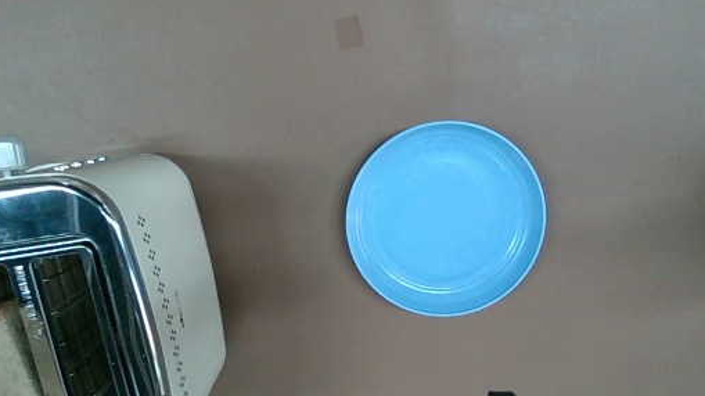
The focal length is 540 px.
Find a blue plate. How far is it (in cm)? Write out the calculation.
Position in the image: (446, 211)
Edge pixels: (346, 218), (545, 218)
Apparent size = 545 − 346 = 199 px
Actual size ≈ 19.7 cm
Distance from the camera = focal length × actual size / apparent size = 540 × 19.7 / 199 = 53.5 cm
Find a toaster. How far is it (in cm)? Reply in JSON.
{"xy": [92, 241], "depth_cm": 36.2}
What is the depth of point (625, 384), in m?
0.593
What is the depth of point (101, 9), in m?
0.506
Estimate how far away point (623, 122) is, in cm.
53.9
